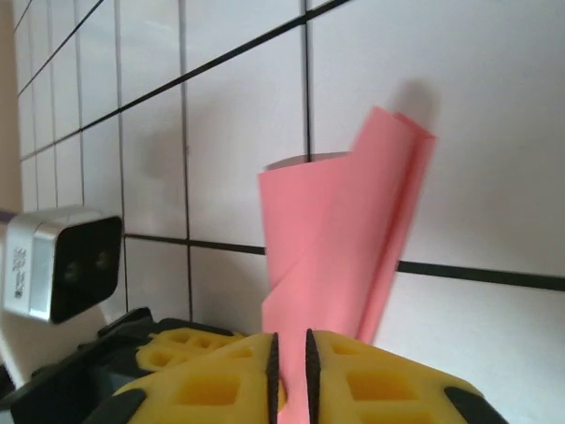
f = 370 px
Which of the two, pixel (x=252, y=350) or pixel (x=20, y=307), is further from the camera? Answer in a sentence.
Pixel (x=20, y=307) lies farther out.
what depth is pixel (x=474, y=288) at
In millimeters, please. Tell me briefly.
110 millimeters.
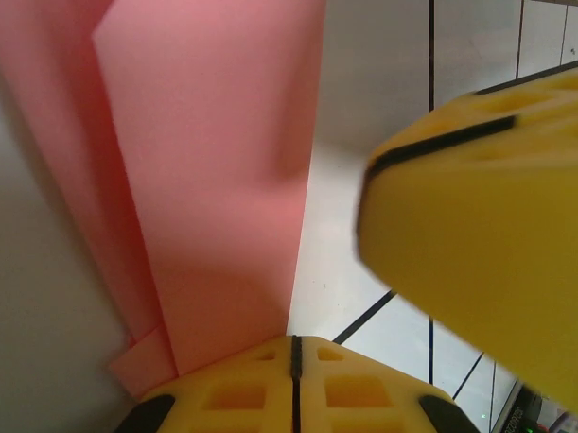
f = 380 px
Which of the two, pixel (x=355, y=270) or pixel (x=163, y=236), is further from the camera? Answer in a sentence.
Pixel (x=355, y=270) lies farther out.
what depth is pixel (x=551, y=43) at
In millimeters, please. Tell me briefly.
234 millimeters.
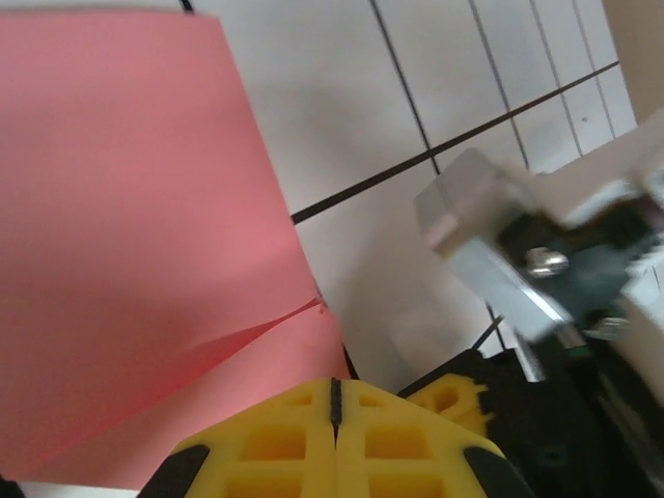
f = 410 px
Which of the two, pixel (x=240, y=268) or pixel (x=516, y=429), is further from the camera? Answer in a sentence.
Pixel (x=240, y=268) lies farther out.
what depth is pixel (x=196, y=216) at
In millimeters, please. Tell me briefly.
130 millimeters.
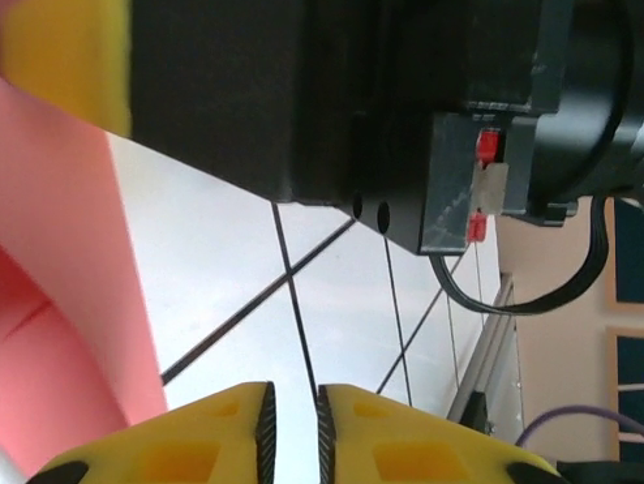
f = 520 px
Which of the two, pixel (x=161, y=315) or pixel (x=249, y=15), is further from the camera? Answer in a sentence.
Pixel (x=161, y=315) lies farther out.
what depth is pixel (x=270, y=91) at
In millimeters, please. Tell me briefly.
95 millimeters.
